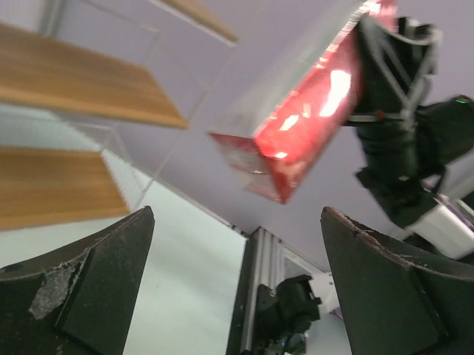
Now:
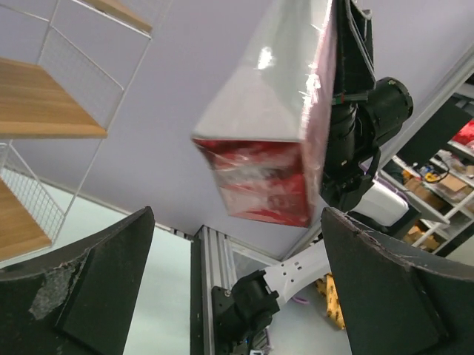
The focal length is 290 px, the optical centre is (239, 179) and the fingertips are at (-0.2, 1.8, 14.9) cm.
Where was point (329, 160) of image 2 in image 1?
[386, 174]
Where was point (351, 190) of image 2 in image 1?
[410, 206]
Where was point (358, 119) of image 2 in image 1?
[421, 137]
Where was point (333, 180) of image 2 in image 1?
[392, 194]
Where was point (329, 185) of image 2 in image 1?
[388, 198]
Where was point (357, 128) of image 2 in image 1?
[421, 145]
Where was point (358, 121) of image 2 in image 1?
[422, 139]
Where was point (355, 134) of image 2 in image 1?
[419, 152]
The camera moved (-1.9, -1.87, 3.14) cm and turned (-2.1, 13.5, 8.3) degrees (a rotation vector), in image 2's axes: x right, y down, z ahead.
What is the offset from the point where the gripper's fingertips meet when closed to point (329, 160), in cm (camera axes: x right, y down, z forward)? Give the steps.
In image 1: (386, 174)
Lens distortion: small
Corrected for the turn = (386, 174) rotated by (2.1, -13.5, -8.3) degrees = (306, 149)
Disparity in x = 306 − 329 = -23 px
Pixels from centre = 306 − 239 = 67 px
Depth = (focal length × move right − pixels from centre × move ahead) ÷ disparity = (290 × (-1.9) − 67 × 3.14) ÷ (-23) = (-551 − 210.38) ÷ (-23) = -761.38 ÷ (-23) = 33.1 cm
Right of the camera = (x − centre x) × depth ÷ focal length = (329 − 239) × 33.1 ÷ 290 = 10.3 cm
Down from the camera = (y − centre y) × depth ÷ focal length = (160 − 179) × 33.1 ÷ 290 = -2.2 cm
From the fingertips = (right, down, depth) − fingertips = (10.3, -2.2, 33.1) − (-0.2, 1.8, 14.9) = (10.5, -4.0, 18.2) cm
Between the fingers? no
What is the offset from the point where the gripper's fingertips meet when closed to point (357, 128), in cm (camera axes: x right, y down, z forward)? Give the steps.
In image 1: (421, 145)
Lens distortion: small
Corrected for the turn = (421, 145) rotated by (2.1, -13.5, -8.3) degrees = (331, 120)
Disparity in x = 331 − 357 = -26 px
Pixels from centre = 331 − 239 = 92 px
Depth = (focal length × move right − pixels from centre × move ahead) ÷ disparity = (290 × (-1.9) − 92 × 3.14) ÷ (-26) = (-551 − 288.88) ÷ (-26) = -839.88 ÷ (-26) = 32.3 cm
Right of the camera = (x − centre x) × depth ÷ focal length = (357 − 239) × 32.3 ÷ 290 = 13.1 cm
Down from the camera = (y − centre y) × depth ÷ focal length = (128 − 179) × 32.3 ÷ 290 = -5.7 cm
From the fingertips = (right, down, depth) − fingertips = (13.1, -5.7, 32.3) − (-0.2, 1.8, 14.9) = (13.3, -7.5, 17.4) cm
Between the fingers? no
